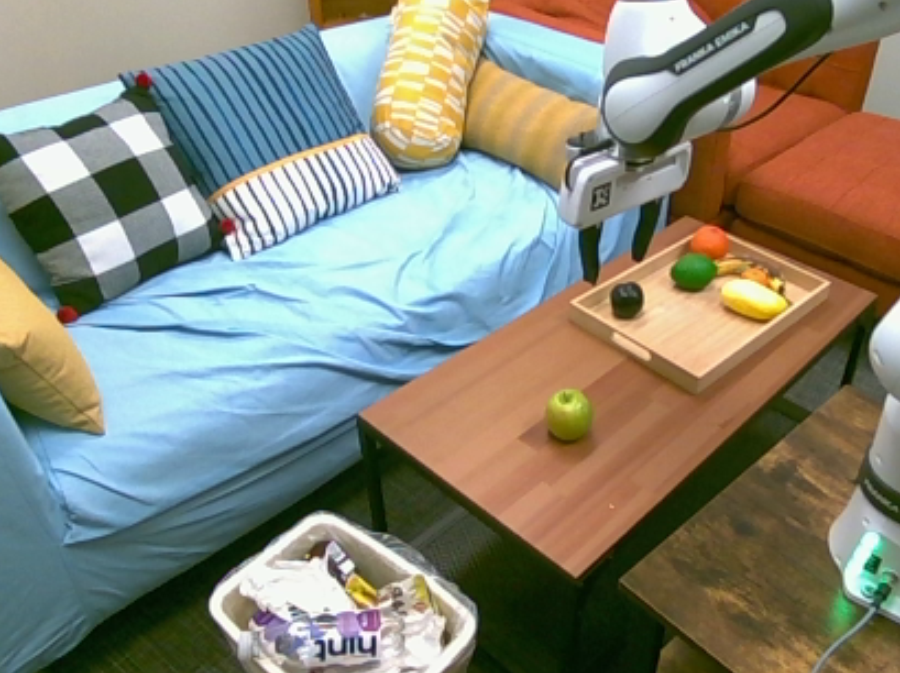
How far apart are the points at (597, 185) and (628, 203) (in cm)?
6.8
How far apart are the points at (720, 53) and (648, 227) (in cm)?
36.5
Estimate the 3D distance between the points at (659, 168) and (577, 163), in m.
0.14
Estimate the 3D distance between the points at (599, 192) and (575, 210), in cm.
3.7
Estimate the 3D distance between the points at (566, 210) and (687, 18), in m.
0.25
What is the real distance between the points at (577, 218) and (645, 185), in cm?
11.6
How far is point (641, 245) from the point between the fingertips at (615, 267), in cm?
4.7
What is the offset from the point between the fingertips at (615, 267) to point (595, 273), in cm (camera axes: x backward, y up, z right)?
4.0, -1.0, -2.9
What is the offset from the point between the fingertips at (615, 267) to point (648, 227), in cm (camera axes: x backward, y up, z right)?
1.0, 5.1, 4.2
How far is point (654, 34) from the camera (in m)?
0.93
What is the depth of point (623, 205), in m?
1.06
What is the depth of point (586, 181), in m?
0.99
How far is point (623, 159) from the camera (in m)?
1.02
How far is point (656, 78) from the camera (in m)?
0.84
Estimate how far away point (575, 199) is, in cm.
100.6
